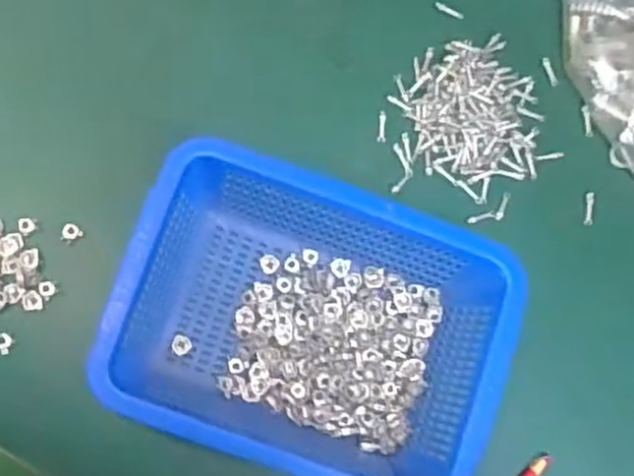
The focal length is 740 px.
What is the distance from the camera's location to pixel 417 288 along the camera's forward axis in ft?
1.911

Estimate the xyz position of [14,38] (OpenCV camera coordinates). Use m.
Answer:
(-0.240, -0.157, 0.579)

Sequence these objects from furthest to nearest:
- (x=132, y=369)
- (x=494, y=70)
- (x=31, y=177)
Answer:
(x=494, y=70) → (x=31, y=177) → (x=132, y=369)

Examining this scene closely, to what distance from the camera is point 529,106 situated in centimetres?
63.6

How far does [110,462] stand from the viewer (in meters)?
0.554

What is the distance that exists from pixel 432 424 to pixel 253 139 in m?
0.264

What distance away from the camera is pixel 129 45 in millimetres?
600

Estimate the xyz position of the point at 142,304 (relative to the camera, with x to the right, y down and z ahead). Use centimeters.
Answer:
(-11.8, 4.5, 48.8)

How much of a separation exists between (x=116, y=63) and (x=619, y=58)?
40.6 centimetres

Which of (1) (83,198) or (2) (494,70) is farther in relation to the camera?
(2) (494,70)

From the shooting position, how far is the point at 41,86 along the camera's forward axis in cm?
57.6

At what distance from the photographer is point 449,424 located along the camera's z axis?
0.520 metres

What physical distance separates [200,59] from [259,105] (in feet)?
0.202

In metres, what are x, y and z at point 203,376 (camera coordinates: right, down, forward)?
(-0.086, 0.105, 0.553)

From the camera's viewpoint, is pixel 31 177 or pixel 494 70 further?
pixel 494 70

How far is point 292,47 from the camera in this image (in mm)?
624

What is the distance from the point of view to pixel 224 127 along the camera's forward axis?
61.0 cm

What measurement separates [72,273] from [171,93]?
16.6 centimetres

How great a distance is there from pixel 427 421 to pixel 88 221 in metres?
0.295

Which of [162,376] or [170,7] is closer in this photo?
[162,376]

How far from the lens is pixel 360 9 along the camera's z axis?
0.628 meters

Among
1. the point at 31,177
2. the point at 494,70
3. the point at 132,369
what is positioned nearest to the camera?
the point at 132,369

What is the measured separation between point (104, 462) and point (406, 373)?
0.241 metres
